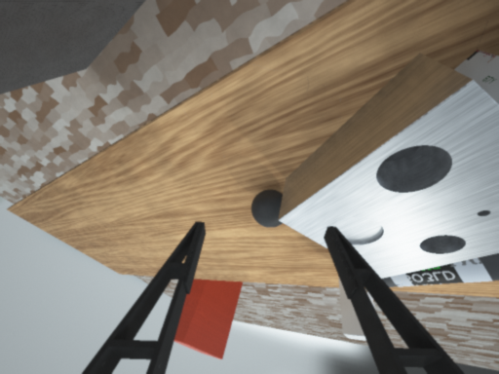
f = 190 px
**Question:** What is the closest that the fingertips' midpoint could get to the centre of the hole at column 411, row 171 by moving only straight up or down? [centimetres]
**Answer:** 9.6 centimeters.

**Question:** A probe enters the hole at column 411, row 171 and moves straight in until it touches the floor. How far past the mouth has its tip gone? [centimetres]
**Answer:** 4.5 centimeters.

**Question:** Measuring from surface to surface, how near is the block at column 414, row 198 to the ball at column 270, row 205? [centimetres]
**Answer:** 1.3 centimeters.

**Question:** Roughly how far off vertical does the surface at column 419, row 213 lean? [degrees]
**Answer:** 90 degrees.

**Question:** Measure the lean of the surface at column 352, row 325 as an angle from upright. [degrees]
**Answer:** 0 degrees.

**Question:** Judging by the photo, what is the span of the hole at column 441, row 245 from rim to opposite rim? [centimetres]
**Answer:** 3.4 centimeters.

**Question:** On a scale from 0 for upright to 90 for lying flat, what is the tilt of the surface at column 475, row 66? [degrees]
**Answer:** 0 degrees.

